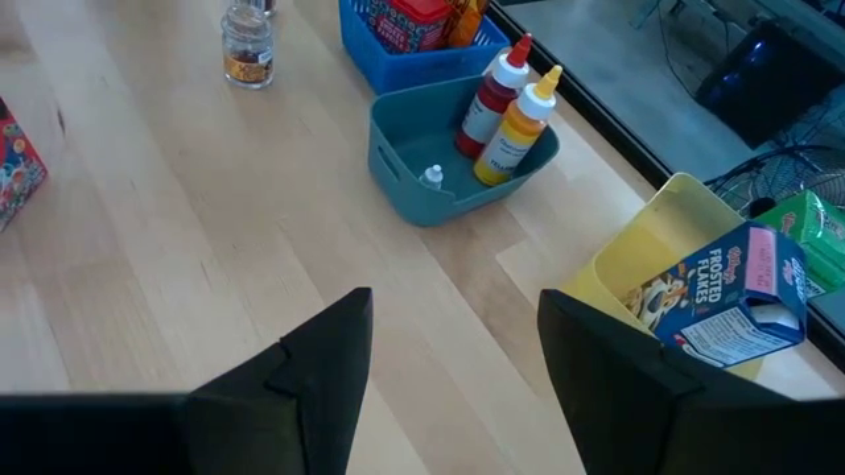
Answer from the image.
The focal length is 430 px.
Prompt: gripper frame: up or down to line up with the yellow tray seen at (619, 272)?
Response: down

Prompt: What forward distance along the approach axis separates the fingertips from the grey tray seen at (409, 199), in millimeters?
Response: 219 mm

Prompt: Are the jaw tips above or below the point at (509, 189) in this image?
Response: below

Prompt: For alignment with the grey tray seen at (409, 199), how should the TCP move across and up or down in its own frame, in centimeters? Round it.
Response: left: 2 cm, then down: 3 cm

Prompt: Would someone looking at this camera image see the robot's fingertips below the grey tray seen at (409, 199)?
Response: yes

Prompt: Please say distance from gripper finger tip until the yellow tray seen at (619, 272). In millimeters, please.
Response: 327 mm

